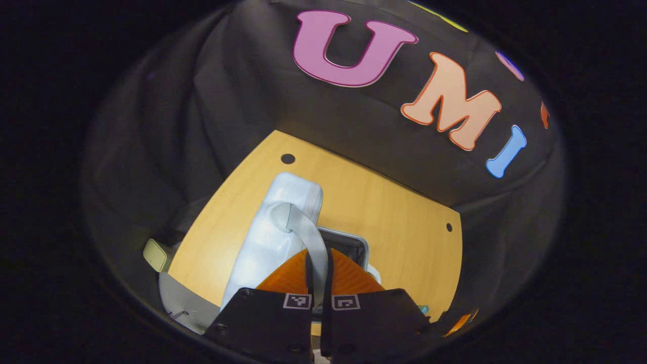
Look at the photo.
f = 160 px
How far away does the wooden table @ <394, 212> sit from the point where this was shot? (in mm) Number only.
563
